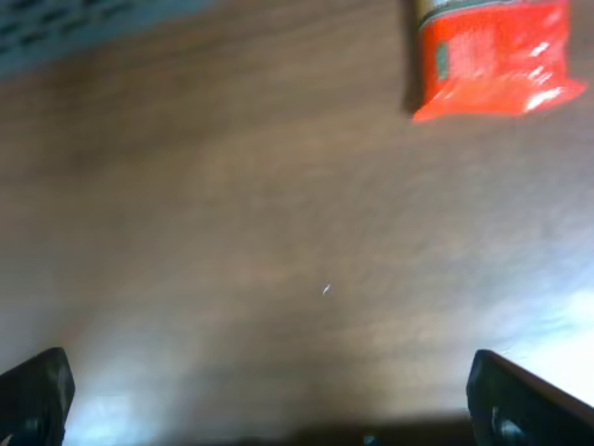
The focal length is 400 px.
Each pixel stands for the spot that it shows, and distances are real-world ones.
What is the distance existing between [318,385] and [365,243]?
0.121 metres

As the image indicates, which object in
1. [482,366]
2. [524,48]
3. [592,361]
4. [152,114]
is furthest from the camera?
[152,114]

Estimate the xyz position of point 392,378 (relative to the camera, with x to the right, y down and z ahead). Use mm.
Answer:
(73, 119, 313)

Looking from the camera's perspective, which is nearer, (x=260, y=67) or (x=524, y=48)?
(x=524, y=48)

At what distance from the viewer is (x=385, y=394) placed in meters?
0.315

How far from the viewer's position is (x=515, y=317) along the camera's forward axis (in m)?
0.296

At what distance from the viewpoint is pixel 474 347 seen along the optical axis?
0.302 m

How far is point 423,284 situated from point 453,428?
0.361 ft

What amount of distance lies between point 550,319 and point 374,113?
0.631ft

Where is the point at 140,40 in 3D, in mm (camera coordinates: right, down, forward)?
(-135, -157, 336)

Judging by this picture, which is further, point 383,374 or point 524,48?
point 383,374

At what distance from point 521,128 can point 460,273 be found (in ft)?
0.361

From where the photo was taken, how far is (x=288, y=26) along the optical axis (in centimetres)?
31.4

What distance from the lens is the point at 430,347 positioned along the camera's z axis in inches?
12.09

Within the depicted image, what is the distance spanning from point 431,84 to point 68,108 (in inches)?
12.08

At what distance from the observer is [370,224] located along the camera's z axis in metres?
0.310

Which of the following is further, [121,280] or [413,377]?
[121,280]

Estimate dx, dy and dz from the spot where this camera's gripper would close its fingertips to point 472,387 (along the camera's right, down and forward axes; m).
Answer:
(0.048, 0.004, 0.003)

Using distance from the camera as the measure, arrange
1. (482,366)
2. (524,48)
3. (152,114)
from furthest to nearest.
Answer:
1. (152,114)
2. (524,48)
3. (482,366)

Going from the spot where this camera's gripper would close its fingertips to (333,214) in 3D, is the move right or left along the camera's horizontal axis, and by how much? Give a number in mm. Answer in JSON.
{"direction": "right", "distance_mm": 34}

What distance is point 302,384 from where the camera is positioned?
1.068 feet

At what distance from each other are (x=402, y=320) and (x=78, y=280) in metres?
0.286

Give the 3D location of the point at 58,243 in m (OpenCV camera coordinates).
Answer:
(-0.222, 0.019, 0.359)

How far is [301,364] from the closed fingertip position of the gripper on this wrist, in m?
0.244

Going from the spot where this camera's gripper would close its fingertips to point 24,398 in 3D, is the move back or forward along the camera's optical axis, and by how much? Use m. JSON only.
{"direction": "back", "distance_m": 0.021}

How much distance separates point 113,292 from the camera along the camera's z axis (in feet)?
1.153

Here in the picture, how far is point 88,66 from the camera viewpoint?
0.345 meters
